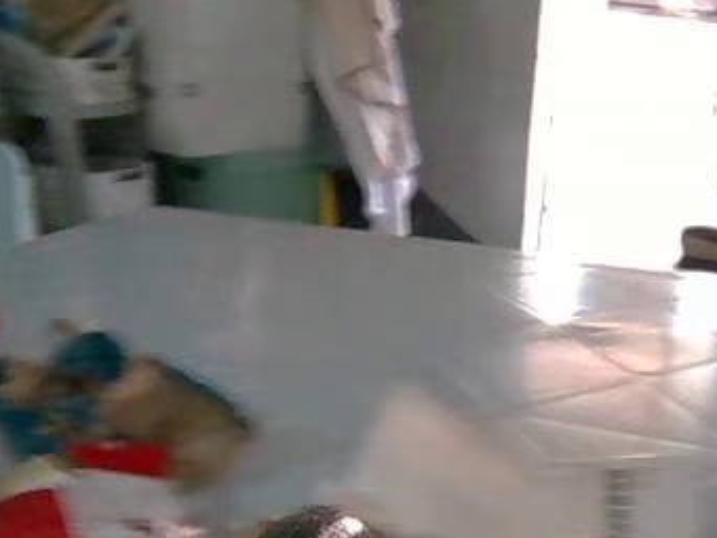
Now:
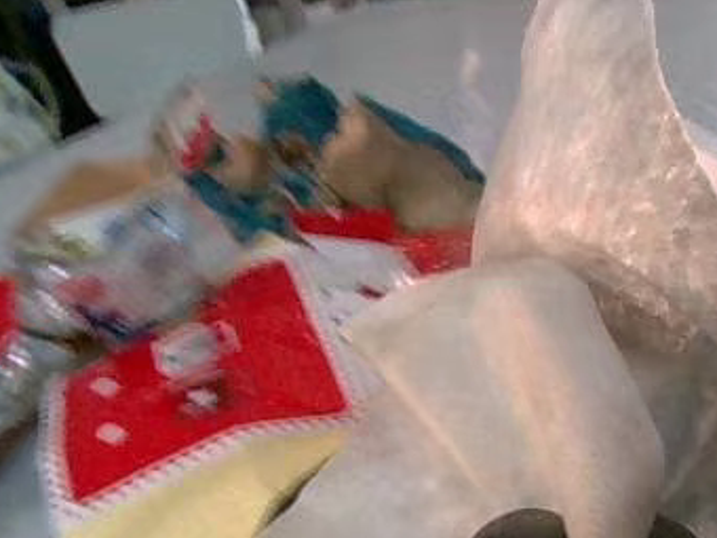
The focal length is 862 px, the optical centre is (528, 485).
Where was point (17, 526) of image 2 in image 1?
out of view
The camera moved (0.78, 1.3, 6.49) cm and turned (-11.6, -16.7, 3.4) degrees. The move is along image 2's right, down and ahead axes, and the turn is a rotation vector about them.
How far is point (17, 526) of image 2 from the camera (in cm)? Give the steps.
In image 1: out of view, so can't triangulate
Estimated depth ≈ 23.1 cm
